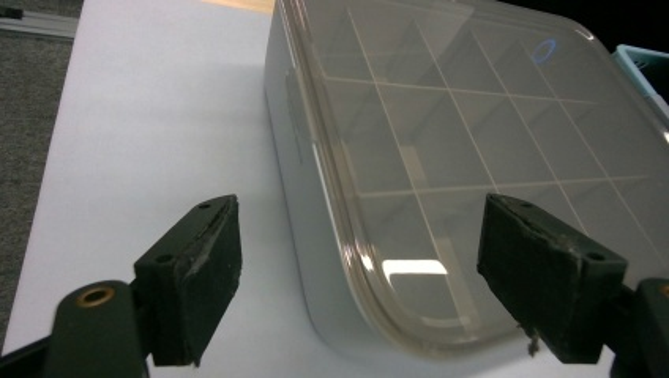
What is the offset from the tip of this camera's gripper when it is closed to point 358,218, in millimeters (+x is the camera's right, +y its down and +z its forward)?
(0, 4, 26)

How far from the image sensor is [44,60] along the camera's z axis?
0.916 metres

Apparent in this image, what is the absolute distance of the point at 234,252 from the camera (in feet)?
0.299

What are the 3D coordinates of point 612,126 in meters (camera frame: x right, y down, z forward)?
(0.233, -0.052, 0.284)

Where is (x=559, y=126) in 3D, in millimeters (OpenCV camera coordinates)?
(176, -49, 266)

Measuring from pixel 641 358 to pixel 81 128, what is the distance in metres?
0.260

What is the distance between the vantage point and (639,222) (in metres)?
0.241

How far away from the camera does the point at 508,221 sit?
0.282 ft

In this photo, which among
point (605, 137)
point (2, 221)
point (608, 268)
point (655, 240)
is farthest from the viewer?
point (2, 221)

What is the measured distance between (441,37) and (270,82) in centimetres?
13.6

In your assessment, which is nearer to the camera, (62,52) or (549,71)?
(549,71)

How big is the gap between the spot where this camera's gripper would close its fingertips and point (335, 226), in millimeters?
26

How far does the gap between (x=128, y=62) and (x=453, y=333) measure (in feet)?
0.852

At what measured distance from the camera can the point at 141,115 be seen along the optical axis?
0.221m

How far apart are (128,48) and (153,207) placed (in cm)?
12.7

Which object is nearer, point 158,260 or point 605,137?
point 158,260

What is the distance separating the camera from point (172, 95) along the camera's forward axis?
0.237m

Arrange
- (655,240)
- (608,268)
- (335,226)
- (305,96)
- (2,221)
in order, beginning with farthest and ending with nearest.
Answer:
(2,221)
(655,240)
(305,96)
(335,226)
(608,268)

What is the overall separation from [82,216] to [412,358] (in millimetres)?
179

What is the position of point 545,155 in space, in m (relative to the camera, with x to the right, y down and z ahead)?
(0.153, -0.025, 0.247)

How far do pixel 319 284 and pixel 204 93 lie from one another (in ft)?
0.538

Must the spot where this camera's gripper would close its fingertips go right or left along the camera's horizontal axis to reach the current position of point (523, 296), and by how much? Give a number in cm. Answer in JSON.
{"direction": "right", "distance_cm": 3.6}

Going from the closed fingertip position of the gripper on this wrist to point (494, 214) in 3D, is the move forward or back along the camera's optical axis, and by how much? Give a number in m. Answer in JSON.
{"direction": "back", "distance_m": 0.022}

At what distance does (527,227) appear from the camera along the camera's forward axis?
0.263 ft

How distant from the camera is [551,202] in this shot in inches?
8.93

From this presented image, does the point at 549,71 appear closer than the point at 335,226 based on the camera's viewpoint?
No

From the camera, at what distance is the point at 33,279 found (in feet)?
0.528
